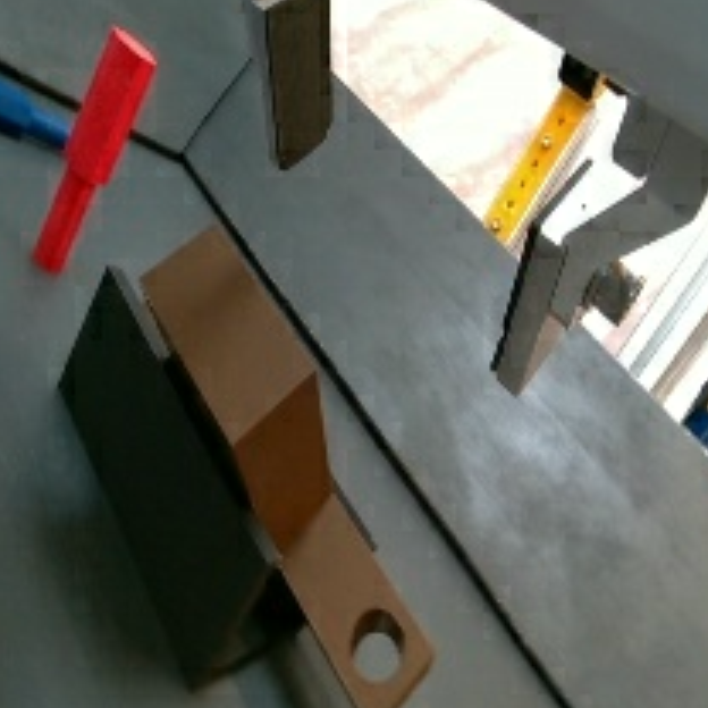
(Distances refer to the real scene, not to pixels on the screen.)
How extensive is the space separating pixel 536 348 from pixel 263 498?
100mm

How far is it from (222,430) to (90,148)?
17.0 centimetres

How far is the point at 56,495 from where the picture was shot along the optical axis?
19.6 cm

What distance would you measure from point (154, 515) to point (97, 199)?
0.246 metres

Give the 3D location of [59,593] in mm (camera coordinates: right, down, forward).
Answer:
(-94, 58, 172)

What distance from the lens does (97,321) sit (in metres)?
0.220

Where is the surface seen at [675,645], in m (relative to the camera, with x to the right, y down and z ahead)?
(0.213, 0.145, 0.347)

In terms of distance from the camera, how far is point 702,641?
0.349m

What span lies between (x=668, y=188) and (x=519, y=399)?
353mm

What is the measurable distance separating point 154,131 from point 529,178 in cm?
37.9

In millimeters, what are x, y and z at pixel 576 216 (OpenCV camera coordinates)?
(42, -20, 99)

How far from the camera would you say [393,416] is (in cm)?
41.8

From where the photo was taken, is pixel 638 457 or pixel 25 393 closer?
pixel 25 393

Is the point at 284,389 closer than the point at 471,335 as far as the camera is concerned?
Yes

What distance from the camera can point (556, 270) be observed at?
103mm

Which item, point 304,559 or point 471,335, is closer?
point 304,559

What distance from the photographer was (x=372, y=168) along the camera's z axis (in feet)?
1.789

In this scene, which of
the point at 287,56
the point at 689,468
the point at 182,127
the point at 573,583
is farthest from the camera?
the point at 182,127

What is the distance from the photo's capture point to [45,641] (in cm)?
16.0

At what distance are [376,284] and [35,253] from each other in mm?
273

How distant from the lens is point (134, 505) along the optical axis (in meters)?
0.201

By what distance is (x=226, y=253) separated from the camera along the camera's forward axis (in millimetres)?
179

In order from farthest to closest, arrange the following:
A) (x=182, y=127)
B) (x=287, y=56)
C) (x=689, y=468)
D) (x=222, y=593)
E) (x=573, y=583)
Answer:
(x=182, y=127)
(x=689, y=468)
(x=573, y=583)
(x=222, y=593)
(x=287, y=56)
